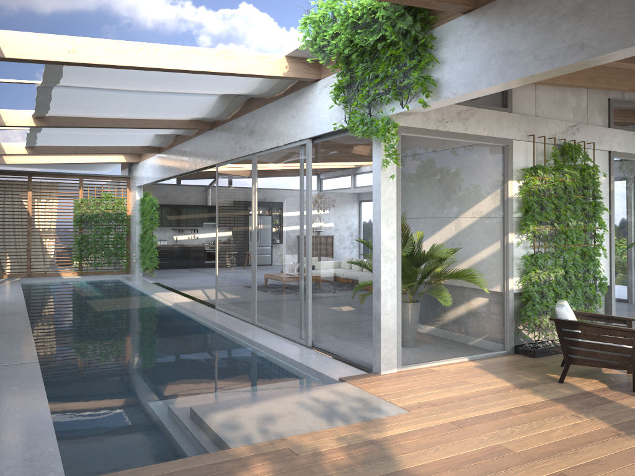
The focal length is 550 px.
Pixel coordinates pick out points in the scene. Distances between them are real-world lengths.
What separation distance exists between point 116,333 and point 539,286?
6.02 meters

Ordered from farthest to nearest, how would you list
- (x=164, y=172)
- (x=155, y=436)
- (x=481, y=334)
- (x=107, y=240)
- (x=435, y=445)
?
1. (x=107, y=240)
2. (x=164, y=172)
3. (x=481, y=334)
4. (x=155, y=436)
5. (x=435, y=445)

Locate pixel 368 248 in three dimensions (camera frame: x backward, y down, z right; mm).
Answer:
(-6168, 115, 567)

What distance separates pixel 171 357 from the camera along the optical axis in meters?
6.84

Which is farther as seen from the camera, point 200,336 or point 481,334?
point 200,336

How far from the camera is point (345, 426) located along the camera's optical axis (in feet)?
14.2

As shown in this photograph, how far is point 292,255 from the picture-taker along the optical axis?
7.61m

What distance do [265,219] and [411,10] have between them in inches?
163

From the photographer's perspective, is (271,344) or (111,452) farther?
(271,344)

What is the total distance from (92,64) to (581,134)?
6.15 meters

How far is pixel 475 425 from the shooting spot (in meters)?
4.36

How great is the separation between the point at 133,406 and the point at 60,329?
4.28 metres

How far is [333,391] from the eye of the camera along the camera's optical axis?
207 inches

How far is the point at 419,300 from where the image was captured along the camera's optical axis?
6.14m

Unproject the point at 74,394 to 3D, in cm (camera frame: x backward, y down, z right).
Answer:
(-536, 153, -237)

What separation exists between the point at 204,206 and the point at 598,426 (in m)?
17.2

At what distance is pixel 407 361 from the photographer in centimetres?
607

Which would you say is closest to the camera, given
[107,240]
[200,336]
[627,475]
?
[627,475]

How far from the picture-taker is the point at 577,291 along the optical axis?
7133 mm

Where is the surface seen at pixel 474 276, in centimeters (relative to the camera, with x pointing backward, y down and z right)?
(-654, 45, 186)

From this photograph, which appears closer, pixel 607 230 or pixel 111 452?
pixel 111 452

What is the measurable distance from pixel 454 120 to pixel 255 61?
2413 millimetres

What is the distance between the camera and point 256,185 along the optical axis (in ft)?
28.5
